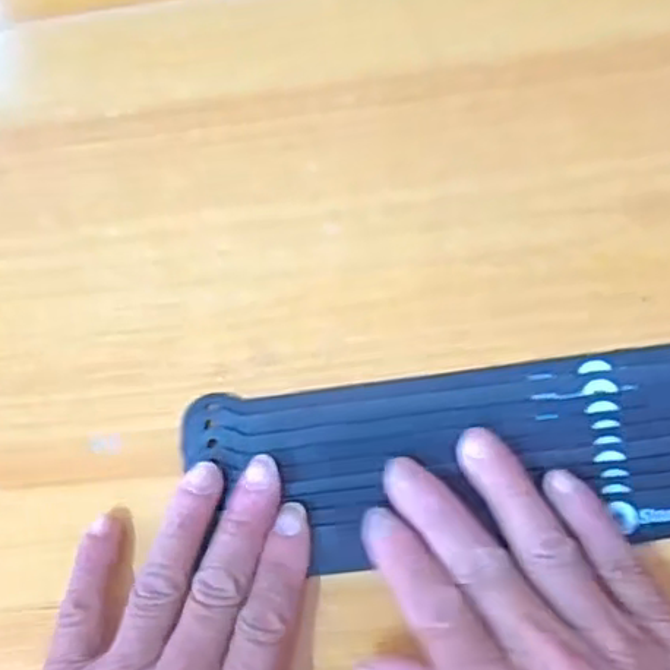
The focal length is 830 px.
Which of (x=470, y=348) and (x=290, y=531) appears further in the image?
(x=470, y=348)

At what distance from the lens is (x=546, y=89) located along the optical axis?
14.16 inches

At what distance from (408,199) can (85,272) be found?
137 millimetres

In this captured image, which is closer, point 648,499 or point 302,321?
point 648,499

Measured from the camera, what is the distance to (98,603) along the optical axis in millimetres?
290

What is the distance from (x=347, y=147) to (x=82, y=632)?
220 millimetres

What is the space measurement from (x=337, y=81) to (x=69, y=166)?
11.9 centimetres

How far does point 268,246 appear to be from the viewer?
0.350 m

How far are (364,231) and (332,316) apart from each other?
3.7 cm

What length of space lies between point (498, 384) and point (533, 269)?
0.048 meters

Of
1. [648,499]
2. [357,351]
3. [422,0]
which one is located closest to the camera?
[648,499]

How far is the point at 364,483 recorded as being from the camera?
0.313 metres

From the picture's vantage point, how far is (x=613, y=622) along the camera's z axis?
26.9 centimetres

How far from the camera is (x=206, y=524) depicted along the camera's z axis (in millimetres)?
301

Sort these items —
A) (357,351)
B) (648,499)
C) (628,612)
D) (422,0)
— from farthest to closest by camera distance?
(422,0), (357,351), (648,499), (628,612)

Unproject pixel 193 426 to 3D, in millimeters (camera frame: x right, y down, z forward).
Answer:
(-56, 37, 324)

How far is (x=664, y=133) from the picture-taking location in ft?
1.156

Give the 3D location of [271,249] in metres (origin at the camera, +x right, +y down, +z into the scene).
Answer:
(-0.027, -0.033, 0.350)

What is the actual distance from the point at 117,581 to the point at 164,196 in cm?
16.2

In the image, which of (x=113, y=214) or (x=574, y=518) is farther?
(x=113, y=214)

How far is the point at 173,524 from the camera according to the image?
295 millimetres

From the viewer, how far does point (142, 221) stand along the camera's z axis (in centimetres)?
35.9

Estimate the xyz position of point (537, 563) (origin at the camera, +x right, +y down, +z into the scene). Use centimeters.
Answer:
(7.0, 8.0, 28.3)
